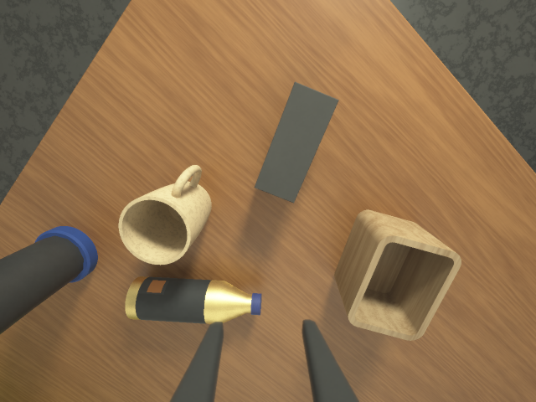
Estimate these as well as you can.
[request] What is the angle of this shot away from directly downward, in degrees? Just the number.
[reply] 16
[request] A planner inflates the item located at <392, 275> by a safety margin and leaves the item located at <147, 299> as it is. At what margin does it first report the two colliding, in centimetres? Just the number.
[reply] 11.2
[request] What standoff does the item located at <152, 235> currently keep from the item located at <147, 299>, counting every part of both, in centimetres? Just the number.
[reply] 7.4
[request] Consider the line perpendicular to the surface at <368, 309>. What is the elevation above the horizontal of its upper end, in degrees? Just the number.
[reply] 0
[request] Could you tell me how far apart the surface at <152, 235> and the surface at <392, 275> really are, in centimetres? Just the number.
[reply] 34.1
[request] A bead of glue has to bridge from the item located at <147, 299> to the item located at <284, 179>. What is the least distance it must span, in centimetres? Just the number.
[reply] 15.7
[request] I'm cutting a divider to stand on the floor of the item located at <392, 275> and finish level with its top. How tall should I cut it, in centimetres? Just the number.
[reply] 8.4
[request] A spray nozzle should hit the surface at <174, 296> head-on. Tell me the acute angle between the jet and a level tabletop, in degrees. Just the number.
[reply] 44
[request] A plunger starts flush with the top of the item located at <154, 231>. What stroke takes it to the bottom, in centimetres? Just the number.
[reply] 10.2
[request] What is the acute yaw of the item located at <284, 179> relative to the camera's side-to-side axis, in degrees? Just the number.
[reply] 69
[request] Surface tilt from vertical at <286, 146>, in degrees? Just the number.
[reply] 90
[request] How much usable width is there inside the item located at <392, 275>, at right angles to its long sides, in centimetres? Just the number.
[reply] 7.9
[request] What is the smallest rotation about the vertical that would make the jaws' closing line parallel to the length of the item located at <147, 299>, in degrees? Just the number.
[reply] 1
